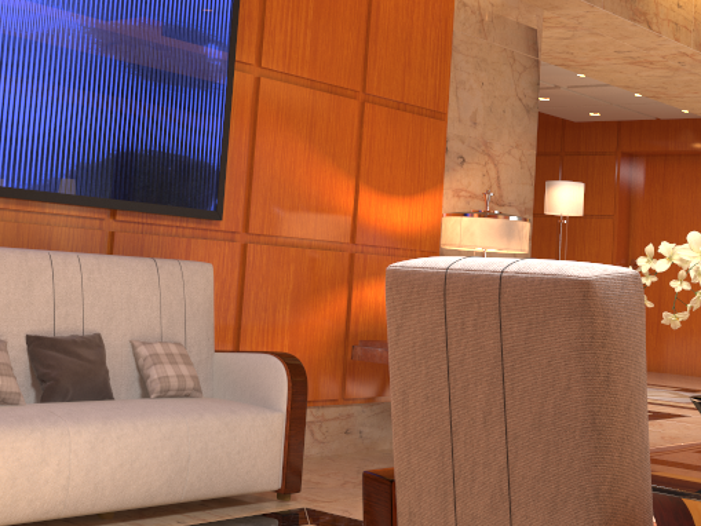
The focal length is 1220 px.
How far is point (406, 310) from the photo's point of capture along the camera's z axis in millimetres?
2131

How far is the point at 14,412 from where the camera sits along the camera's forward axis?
4133mm

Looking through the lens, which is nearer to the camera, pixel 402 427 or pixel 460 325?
pixel 460 325

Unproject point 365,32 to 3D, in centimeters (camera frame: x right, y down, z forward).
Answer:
(8, -123, 643)

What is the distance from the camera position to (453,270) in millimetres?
2018

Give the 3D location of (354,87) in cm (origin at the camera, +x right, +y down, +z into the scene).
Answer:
(2, -92, 634)

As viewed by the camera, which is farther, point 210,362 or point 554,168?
point 554,168

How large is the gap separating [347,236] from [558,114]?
820cm

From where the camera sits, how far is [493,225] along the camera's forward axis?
6.08 m

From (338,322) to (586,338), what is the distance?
15.1 feet

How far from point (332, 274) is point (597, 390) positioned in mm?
4549

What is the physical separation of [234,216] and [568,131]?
10.5 m

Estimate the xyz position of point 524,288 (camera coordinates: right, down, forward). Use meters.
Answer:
(0.26, 0.04, 1.86)

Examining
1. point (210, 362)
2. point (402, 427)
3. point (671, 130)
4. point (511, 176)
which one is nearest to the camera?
point (402, 427)

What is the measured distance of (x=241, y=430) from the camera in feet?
15.6

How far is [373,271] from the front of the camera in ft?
21.4

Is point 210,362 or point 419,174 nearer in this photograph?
point 210,362

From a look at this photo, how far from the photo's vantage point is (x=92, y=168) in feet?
16.4

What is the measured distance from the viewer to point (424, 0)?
6.78 m

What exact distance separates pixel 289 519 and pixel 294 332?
1525 mm

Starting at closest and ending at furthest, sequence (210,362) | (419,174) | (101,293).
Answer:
1. (101,293)
2. (210,362)
3. (419,174)

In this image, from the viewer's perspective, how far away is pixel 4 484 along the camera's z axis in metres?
3.95

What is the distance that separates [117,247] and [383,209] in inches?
71.7
